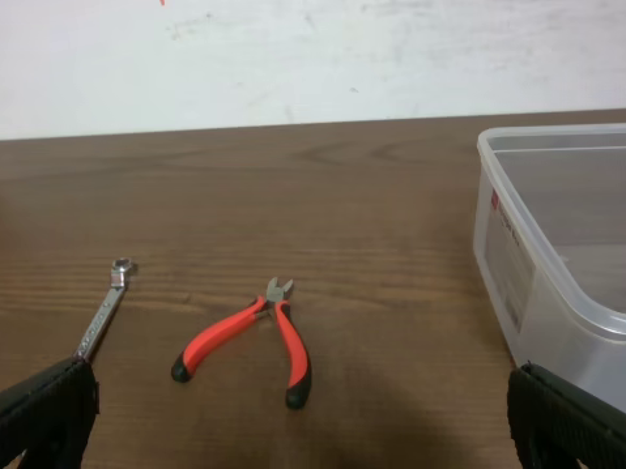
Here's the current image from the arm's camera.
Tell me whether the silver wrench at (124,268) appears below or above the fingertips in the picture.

above

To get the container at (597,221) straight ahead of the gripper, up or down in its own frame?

down

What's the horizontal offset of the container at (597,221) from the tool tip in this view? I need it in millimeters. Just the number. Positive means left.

-233

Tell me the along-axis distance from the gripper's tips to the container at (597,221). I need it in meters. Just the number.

0.234

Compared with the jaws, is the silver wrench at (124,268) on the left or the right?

left

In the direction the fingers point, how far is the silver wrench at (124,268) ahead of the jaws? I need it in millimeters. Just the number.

230

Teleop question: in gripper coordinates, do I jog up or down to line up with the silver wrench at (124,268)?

down

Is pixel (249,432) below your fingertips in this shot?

yes

